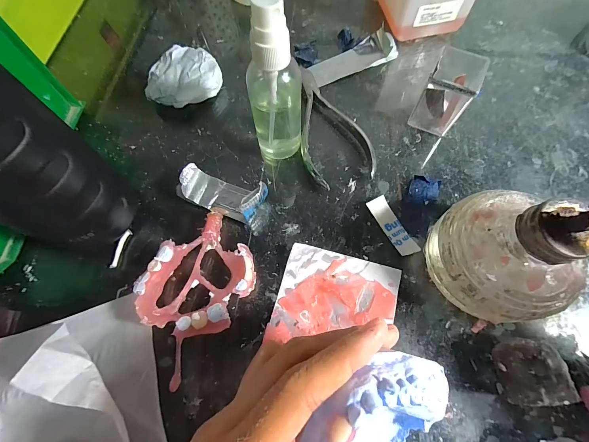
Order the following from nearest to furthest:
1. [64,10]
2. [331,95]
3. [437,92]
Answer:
[437,92], [331,95], [64,10]

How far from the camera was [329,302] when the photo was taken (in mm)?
189

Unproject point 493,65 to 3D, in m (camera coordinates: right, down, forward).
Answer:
(0.185, -0.145, 0.268)

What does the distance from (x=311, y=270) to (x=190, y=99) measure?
6.91 inches

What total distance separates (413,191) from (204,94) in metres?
0.190

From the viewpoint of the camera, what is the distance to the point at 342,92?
10.28 inches

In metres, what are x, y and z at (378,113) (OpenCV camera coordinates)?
(0.073, -0.093, 0.250)

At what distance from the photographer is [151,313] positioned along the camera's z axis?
174mm

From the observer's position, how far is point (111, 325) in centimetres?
18.6

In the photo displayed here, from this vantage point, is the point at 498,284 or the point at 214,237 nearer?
the point at 498,284

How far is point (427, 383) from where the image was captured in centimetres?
11.4

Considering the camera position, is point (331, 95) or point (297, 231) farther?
point (331, 95)

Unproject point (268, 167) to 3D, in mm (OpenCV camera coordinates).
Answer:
(-21, -43, 234)

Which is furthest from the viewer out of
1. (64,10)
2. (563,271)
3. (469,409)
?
(64,10)

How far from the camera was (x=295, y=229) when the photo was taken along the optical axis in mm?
211

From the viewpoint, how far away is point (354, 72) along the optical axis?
0.268 m

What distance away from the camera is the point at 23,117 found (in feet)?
0.415

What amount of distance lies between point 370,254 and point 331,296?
42mm

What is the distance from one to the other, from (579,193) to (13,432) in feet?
1.312

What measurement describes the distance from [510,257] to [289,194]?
0.143 meters

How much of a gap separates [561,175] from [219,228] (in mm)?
263

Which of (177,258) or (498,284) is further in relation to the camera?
(177,258)

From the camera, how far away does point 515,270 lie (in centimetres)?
14.8
